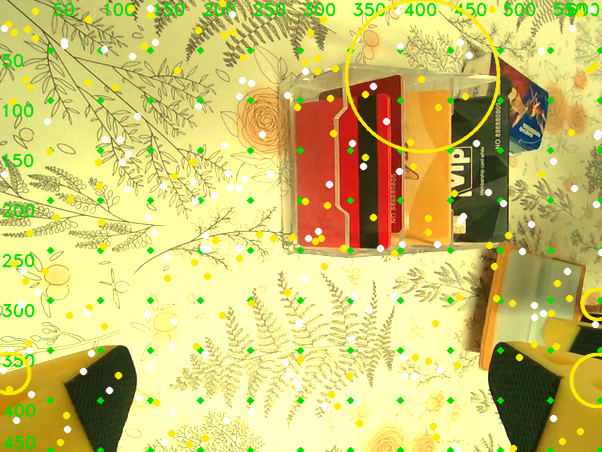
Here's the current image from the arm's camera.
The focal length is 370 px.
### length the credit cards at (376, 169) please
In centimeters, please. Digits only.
7.9

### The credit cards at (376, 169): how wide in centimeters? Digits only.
5.6

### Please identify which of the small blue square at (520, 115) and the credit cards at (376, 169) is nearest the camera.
credit cards

